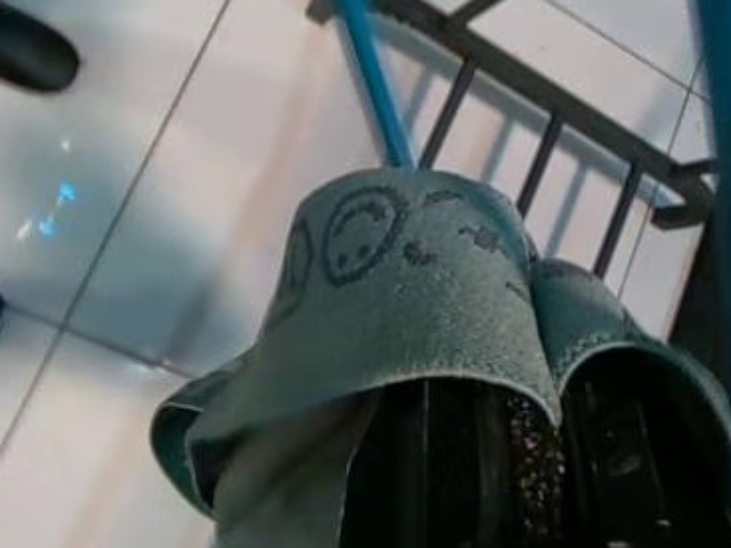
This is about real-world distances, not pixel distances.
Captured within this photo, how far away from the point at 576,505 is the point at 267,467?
48mm

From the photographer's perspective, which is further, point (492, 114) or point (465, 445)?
point (492, 114)

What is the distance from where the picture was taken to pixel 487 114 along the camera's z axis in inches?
34.88

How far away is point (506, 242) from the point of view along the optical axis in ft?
0.304

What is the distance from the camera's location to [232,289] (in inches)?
32.97

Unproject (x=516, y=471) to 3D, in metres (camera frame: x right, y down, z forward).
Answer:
(0.013, 0.017, 0.071)

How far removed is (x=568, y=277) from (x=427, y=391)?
0.025 metres

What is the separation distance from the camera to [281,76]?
0.843 m

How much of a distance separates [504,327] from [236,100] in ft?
2.594

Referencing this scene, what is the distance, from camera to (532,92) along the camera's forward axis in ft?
2.543

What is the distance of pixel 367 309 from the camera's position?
8.6cm

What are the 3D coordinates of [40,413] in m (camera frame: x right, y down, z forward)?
(-0.305, 0.130, 0.797)

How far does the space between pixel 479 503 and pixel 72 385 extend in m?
0.793

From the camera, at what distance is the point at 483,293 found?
81 mm

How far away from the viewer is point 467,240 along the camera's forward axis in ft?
0.294

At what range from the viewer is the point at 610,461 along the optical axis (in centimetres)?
7.2

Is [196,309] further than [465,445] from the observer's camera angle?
Yes

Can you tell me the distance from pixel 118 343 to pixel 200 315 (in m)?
0.081

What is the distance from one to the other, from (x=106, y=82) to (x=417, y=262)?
78.0 centimetres

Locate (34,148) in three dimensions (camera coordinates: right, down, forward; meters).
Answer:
(-0.315, -0.121, 0.782)
